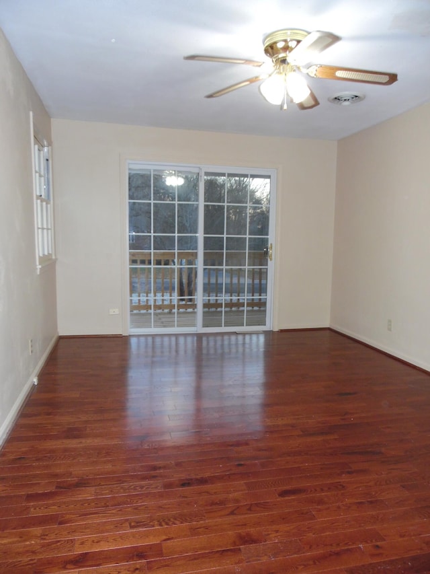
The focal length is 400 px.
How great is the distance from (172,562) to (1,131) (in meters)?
2.52

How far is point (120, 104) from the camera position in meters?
3.85

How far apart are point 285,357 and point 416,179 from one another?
2.17 m

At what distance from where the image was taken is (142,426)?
2590 millimetres

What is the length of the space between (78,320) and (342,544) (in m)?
3.87

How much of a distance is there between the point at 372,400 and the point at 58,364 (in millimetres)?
2820

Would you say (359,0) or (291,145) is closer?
(359,0)

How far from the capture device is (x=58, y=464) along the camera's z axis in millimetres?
2156

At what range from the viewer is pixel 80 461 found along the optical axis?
219 cm

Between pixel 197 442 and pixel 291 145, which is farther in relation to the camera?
pixel 291 145

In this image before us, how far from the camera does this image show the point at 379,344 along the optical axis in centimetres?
441

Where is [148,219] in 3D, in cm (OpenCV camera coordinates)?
(-82, -84, 487)

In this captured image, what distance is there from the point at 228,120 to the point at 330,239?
6.92ft

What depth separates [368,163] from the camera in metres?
4.56

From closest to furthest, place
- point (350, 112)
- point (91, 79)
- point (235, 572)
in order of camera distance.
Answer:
1. point (235, 572)
2. point (91, 79)
3. point (350, 112)

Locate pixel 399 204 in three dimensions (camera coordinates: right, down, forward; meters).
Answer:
(1.89, -0.85, 4.05)

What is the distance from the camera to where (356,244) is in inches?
190

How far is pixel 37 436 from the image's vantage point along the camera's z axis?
8.04ft

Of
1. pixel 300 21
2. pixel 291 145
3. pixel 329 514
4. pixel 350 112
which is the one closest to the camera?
pixel 329 514

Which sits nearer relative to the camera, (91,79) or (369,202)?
(91,79)

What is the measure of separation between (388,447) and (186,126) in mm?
3834

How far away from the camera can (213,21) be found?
2320 millimetres

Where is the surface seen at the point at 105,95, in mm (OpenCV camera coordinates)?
(-997, -1738, 3592)
